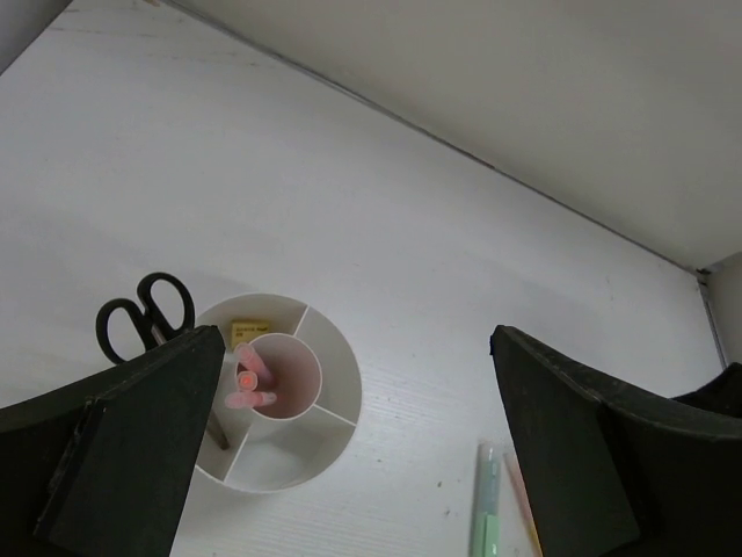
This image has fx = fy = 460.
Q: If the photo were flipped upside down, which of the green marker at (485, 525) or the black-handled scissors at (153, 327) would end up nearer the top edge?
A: the green marker
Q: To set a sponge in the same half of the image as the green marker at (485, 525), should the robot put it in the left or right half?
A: right
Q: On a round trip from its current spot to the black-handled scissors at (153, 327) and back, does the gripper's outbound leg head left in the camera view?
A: yes
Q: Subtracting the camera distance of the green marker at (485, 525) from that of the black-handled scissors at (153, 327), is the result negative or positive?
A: negative
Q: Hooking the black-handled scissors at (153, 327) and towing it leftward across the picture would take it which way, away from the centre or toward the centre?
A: away from the centre
